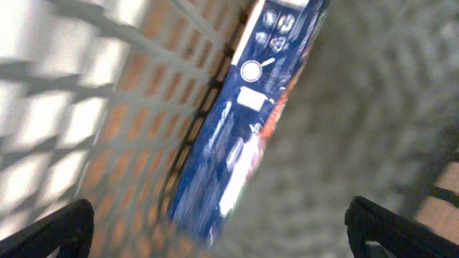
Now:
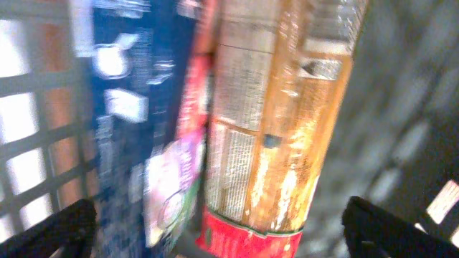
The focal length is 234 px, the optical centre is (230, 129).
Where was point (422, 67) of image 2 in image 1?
[418, 125]
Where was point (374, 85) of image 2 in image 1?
[388, 131]
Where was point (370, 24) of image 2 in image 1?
[389, 95]
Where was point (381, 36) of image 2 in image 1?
[394, 103]
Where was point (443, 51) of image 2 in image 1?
[429, 118]
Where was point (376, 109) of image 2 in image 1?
[389, 147]
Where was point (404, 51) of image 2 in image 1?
[408, 114]
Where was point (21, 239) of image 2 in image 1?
on the gripper
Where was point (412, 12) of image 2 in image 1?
[412, 94]
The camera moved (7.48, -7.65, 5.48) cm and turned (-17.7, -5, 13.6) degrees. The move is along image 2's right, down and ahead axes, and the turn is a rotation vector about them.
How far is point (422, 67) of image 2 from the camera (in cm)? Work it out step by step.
In image 1: (418, 125)
Lens distortion: small
Corrected for the turn = (418, 125) rotated by (17.7, 5, -13.6) degrees = (457, -10)
Shift in y = -10 - 67 = -77 px
Pixels from centre = -10 - 129 = -139 px
Depth = (focal length × move down - pixels from centre × move ahead) / shift = (234 × (-7.65) - (-139) × 5.48) / (-77) = (-1790.1 - (-761.72)) / (-77) = -1028.38 / (-77) = 13.4 cm
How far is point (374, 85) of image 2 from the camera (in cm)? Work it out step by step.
In image 1: (388, 131)
Lens distortion: small
Corrected for the turn = (388, 131) rotated by (17.7, 5, -13.6) degrees = (420, 8)
Shift in y = 8 - 85 = -77 px
Pixels from centre = 8 - 129 = -121 px
Depth = (focal length × move down - pixels from centre × move ahead) / shift = (234 × (-7.65) - (-121) × 5.48) / (-77) = (-1790.1 - (-663.08)) / (-77) = -1127.02 / (-77) = 14.6 cm
